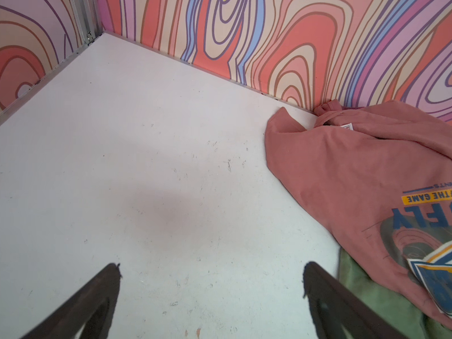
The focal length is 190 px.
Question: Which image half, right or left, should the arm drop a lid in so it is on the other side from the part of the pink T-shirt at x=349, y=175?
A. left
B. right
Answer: A.

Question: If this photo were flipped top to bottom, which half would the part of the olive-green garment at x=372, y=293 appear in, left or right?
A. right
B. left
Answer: A.

